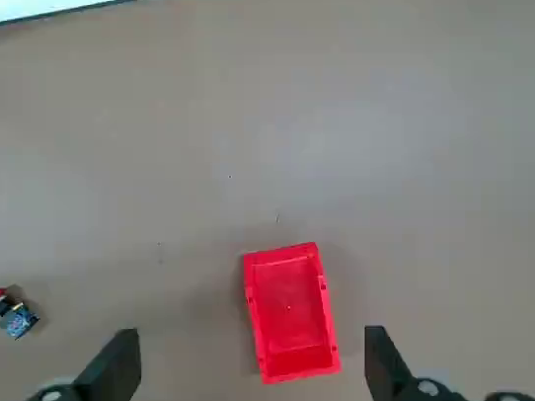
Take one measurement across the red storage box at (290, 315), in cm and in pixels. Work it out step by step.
True size ≈ 18.7 cm
Opposite edges: (279, 249), (301, 377)
Apparent size = √((301 − 279)² + (377 − 249)²) = 130 px
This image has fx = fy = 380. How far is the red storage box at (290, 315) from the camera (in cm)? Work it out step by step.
Depth = focal length × true size / apparent size = 380 × 18.7 / 130 = 54.7 cm
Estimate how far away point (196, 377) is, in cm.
61.2
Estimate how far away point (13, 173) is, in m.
0.60
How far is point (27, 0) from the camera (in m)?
0.59
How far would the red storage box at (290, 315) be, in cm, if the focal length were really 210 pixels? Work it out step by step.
Depth = focal length × true size / apparent size = 210 × 18.7 / 130 = 30.2 cm
